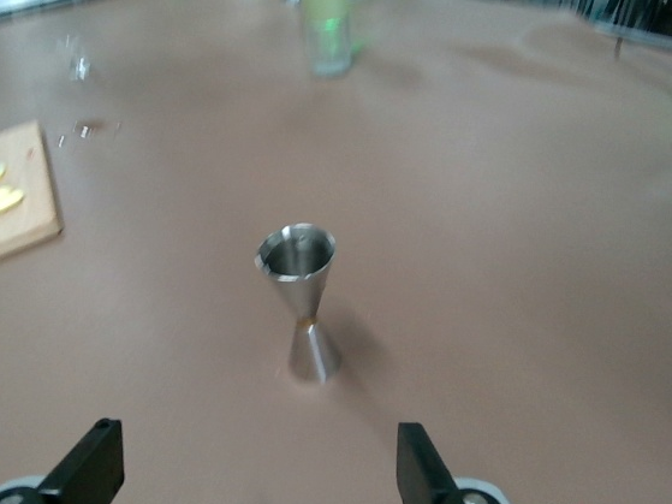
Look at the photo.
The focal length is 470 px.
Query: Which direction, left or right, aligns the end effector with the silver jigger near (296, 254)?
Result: Right.
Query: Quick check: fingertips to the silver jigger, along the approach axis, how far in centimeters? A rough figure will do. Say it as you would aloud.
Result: Fourteen centimetres.
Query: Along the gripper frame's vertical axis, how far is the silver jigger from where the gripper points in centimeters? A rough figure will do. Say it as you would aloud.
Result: Five centimetres up.
